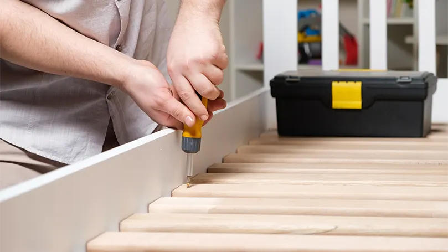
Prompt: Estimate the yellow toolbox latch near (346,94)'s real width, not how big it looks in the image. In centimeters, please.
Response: 6.4 centimeters.

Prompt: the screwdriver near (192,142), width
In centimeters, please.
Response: 2.6 centimeters.

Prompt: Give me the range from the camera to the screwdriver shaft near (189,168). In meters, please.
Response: 1.468 meters.

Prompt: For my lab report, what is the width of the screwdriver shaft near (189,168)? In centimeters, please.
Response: 0.9 centimeters.

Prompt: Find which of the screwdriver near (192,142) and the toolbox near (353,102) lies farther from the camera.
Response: The toolbox.

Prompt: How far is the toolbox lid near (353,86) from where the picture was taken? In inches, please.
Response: 74.9 inches.

